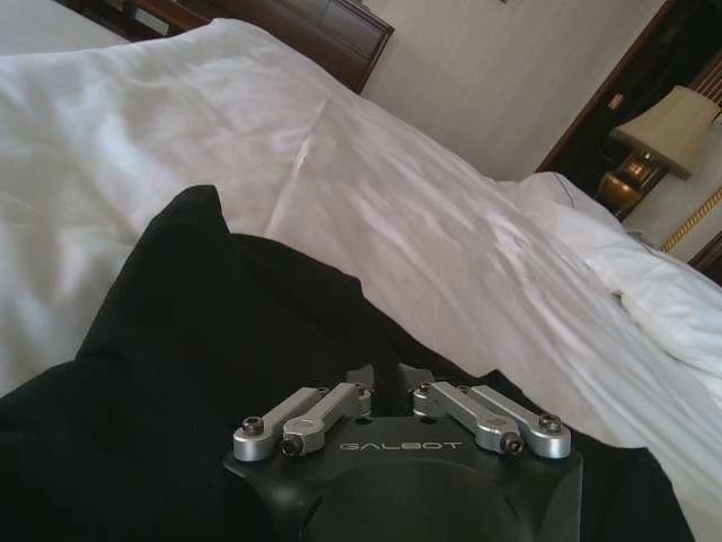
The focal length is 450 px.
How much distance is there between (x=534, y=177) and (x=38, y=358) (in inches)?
58.24

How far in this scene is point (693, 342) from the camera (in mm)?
748

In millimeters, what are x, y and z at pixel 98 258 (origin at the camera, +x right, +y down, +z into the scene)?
(-145, -10, 241)

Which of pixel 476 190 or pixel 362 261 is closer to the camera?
pixel 362 261

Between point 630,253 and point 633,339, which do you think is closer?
point 633,339

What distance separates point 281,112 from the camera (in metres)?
0.698

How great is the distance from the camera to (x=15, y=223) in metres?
0.239

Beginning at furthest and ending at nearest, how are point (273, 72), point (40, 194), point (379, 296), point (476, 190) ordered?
point (476, 190) > point (273, 72) > point (379, 296) > point (40, 194)

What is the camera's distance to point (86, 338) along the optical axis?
0.658 ft

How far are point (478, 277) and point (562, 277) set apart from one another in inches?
11.66

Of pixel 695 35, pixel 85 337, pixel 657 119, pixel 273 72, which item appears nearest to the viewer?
pixel 85 337

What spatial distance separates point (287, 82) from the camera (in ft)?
2.925

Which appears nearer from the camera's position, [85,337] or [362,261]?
[85,337]

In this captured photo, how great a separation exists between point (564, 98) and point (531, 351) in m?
3.413

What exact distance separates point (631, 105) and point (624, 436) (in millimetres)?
3424

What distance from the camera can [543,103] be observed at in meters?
3.327

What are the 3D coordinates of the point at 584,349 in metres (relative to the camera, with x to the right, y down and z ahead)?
(0.293, 0.095, 0.585)

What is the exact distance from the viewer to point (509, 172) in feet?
11.722

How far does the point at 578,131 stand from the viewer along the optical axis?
3319 mm

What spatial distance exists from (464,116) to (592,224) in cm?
248.6

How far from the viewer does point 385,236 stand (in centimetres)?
51.3

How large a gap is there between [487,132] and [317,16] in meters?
1.539

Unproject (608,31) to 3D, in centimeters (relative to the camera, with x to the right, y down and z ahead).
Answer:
(172.4, -173.1, 310.4)
